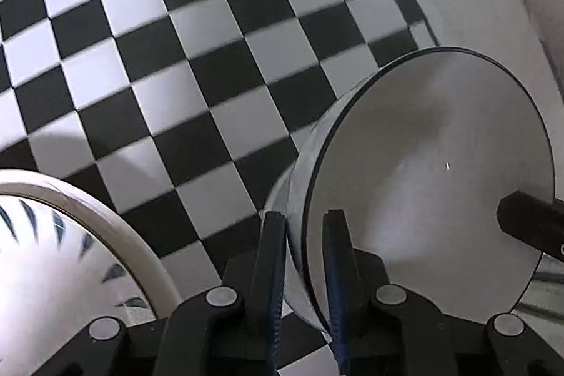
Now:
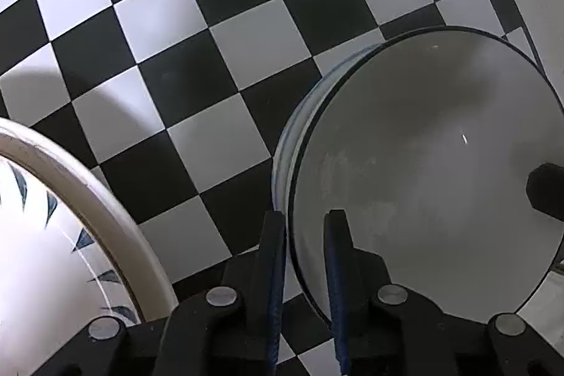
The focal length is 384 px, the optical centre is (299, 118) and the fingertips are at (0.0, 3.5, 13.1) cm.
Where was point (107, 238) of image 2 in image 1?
[137, 270]
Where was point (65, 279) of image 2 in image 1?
[90, 305]
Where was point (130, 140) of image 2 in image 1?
[145, 195]
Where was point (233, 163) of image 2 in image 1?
[228, 216]
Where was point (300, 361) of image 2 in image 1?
out of view
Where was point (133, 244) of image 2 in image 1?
[158, 275]
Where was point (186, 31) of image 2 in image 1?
[189, 112]
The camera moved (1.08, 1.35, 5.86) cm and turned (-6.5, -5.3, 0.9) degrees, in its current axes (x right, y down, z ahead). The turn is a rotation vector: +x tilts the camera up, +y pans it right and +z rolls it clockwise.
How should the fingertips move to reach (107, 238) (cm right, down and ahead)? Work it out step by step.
Same point in image 1: (137, 270)
Lens distortion: noticeable, but triangulation still works here
Corrected for the turn = (137, 270) rotated by (6.5, 5.3, -0.9) degrees = (184, 220)
Parallax in x = 184 - 107 = 77 px
Pixels from centre = 184 - 299 = -115 px
Depth = (focal length × move right - pixels from centre × move ahead) / parallax = (384 × 1.08 - (-115) × 5.86) / 77 = (414.72 - (-673.9)) / 77 = 1088.62 / 77 = 14.1 cm
Right of the camera ≈ -8.0 cm
Down from the camera ≈ 5.1 cm
Offset = (right, down, depth) - fingertips = (-8.0, 5.1, 14.1) - (0.0, 3.5, 13.1) = (-8.0, 1.6, 1.0) cm
If I closed now, would that point be between the fingertips? no
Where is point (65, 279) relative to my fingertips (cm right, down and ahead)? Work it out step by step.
Same point in image 1: (90, 305)
Lens distortion: noticeable, but triangulation still works here
Corrected for the turn = (90, 305) rotated by (6.5, 5.3, -0.9) degrees = (144, 250)
Parallax in x = 144 - 65 = 79 px
Pixels from centre = 144 - 299 = -155 px
Depth = (focal length × move right - pixels from centre × move ahead) / parallax = (384 × 1.08 - (-155) × 5.86) / 79 = (414.72 - (-908.3)) / 79 = 1323.02 / 79 = 16.7 cm
Right of the camera ≈ -12.7 cm
Down from the camera ≈ 8.8 cm
Offset = (right, down, depth) - fingertips = (-12.7, 8.8, 16.7) - (0.0, 3.5, 13.1) = (-12.7, 5.3, 3.6) cm
If I closed now, would that point be between the fingertips? no
